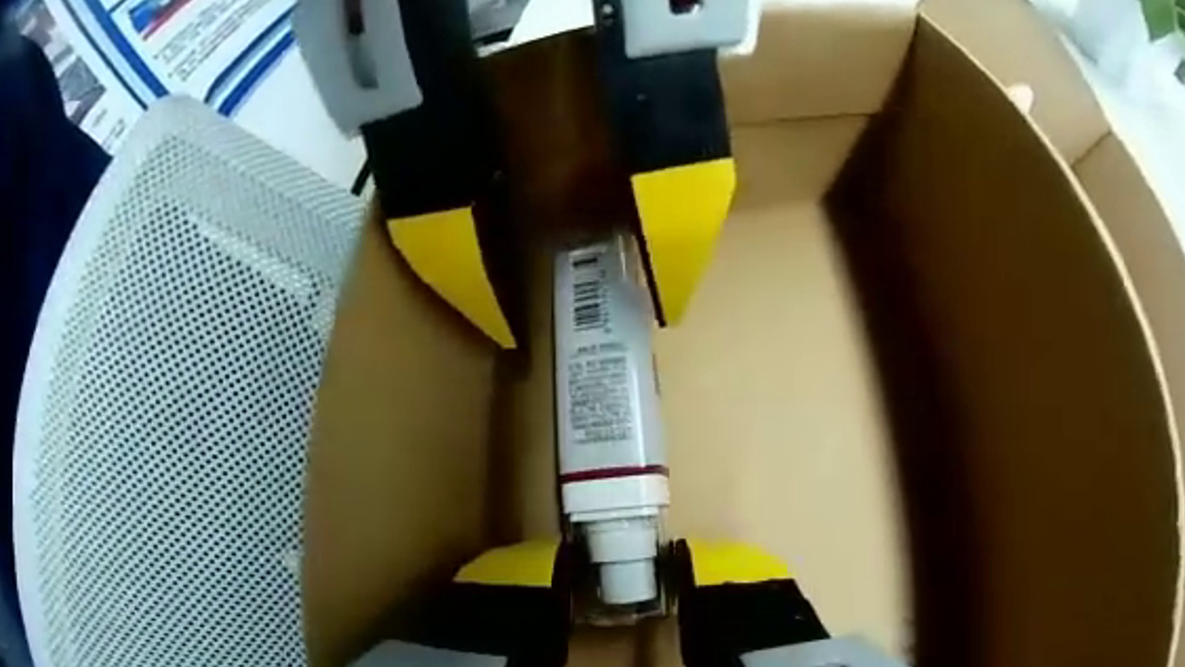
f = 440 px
> Is the tube seen at column 611, row 438's width under 0.059 m?
Yes
> Say the depth of the box seen at column 944, row 383. [m] A rough figure will do. Reply in plain English.
Maybe 0.11 m.
